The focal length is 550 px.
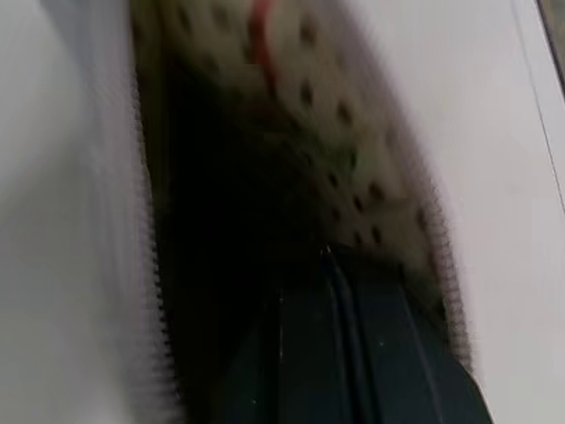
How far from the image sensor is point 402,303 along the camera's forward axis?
7.3cm

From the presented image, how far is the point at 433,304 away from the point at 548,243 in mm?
218

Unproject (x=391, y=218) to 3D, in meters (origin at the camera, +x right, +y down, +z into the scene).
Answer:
(0.017, 0.001, 0.085)

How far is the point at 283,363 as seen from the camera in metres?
0.06

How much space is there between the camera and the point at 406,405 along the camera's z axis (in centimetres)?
6.1

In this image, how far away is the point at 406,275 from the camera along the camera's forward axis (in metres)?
0.08

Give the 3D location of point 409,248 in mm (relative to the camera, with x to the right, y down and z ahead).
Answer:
(19, 6, 82)

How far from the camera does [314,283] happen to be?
7.5 cm

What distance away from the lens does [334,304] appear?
72 mm

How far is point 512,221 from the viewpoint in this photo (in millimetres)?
261

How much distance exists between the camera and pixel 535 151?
0.926ft

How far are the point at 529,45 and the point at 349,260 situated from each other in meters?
0.28

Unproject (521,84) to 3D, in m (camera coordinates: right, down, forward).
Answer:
(0.129, -0.069, 0.292)

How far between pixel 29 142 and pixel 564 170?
0.836 feet

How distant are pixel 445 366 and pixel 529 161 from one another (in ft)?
0.79

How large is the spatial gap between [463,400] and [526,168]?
9.47 inches

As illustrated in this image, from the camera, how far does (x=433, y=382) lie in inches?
2.50
